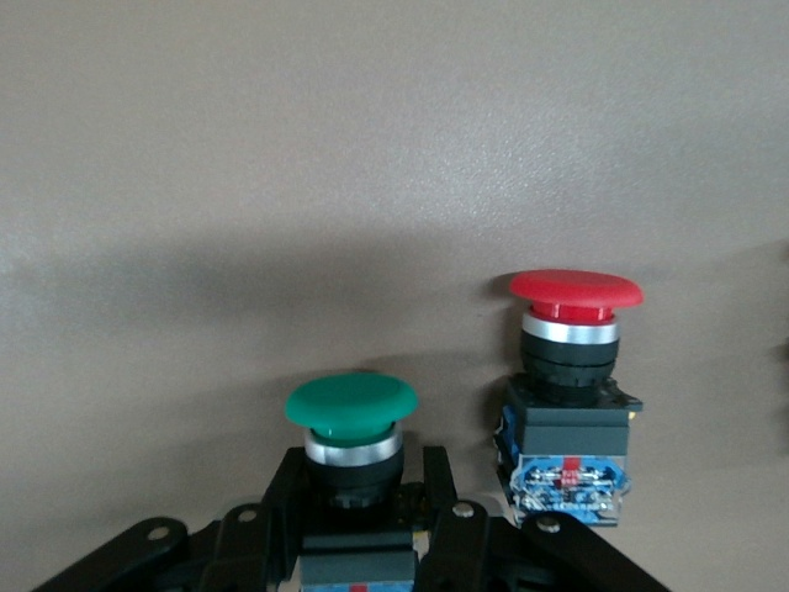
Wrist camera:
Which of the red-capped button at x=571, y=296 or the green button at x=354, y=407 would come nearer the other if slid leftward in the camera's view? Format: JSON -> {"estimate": "the red-capped button"}
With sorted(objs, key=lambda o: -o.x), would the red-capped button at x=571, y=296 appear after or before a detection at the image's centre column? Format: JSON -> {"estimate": "before"}
